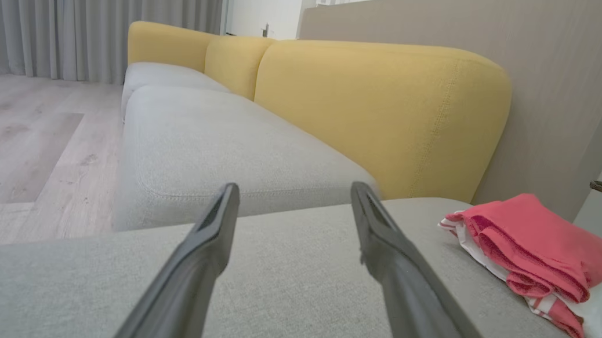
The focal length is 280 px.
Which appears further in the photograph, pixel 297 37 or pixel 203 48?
pixel 203 48

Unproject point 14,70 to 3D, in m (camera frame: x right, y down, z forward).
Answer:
(-2.705, -0.930, 2.467)

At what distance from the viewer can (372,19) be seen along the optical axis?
47.86 inches

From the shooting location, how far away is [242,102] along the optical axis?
1.223 metres

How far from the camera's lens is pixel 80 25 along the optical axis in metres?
2.600

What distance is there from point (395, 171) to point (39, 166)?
4.355 ft

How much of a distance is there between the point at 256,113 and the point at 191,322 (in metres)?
0.990

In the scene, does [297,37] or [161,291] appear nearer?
[161,291]

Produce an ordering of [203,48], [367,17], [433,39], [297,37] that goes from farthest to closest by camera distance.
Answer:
[203,48] → [297,37] → [367,17] → [433,39]

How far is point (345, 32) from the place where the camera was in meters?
1.372

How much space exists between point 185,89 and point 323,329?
121.7cm

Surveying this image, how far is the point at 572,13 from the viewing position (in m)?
0.652

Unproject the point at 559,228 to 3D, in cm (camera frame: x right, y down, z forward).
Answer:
(29.3, 6.8, 31.8)

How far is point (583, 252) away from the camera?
294 mm

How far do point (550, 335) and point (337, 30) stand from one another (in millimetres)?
1455

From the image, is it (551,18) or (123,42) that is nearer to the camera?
(551,18)

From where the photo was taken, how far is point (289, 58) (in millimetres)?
1228

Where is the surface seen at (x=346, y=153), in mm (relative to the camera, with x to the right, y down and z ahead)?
(139, -48, 879)

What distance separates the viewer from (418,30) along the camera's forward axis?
3.348ft

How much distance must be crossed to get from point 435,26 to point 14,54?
349.7 cm

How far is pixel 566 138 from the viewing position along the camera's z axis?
67.3 cm

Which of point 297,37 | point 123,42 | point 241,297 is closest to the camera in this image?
point 241,297
